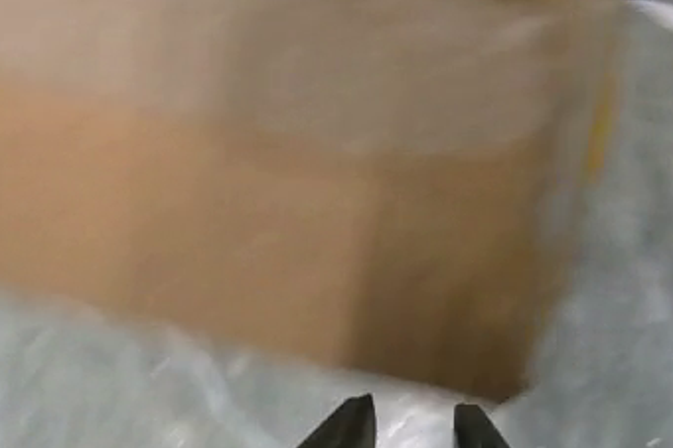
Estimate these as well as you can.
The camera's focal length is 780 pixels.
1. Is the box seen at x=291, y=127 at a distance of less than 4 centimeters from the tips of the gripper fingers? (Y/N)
N.
